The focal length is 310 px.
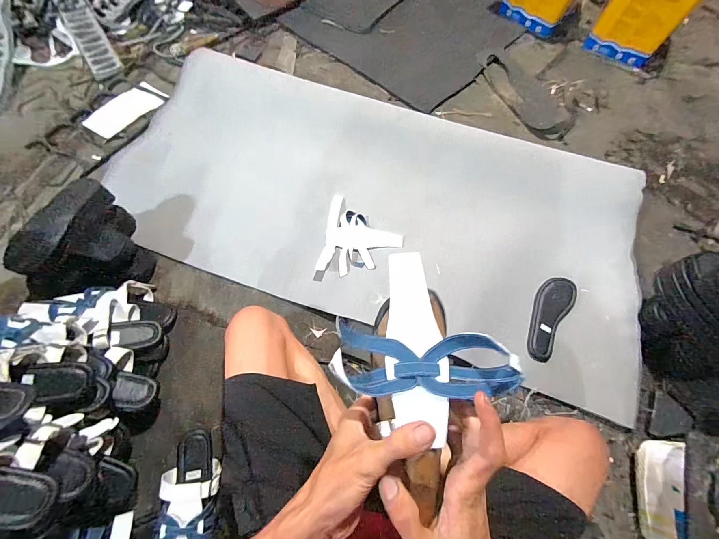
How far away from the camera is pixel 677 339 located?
0.668 m

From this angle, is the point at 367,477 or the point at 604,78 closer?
the point at 367,477

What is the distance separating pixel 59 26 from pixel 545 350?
184.3cm

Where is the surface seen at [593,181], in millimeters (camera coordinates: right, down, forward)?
(643, -242, 865)

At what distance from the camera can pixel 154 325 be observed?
67.2cm

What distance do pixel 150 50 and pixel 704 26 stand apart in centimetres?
255.7

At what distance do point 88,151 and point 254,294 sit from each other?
0.660 metres

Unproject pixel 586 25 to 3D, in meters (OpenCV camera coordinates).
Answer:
(0.893, -0.959, 1.236)

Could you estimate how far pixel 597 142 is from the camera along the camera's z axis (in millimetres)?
1074

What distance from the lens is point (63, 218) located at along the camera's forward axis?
640mm

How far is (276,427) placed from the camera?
540mm

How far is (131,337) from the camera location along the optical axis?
0.624 m

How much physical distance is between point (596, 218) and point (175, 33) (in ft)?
4.971

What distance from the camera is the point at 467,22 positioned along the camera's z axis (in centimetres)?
115.0

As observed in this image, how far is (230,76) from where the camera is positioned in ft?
3.300

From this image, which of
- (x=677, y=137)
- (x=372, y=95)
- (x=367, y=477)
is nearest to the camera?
(x=367, y=477)

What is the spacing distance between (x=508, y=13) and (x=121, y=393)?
5.436 feet

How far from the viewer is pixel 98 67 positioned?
41.45 inches

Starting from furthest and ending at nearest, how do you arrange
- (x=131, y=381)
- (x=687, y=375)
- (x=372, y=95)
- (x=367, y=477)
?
(x=372, y=95) > (x=687, y=375) > (x=131, y=381) > (x=367, y=477)

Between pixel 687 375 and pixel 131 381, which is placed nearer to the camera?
pixel 131 381

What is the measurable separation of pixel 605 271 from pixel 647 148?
0.544 meters

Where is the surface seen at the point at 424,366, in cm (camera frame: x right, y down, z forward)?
(6.3, 9.5, 30.8)

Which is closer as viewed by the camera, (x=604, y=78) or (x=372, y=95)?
(x=372, y=95)
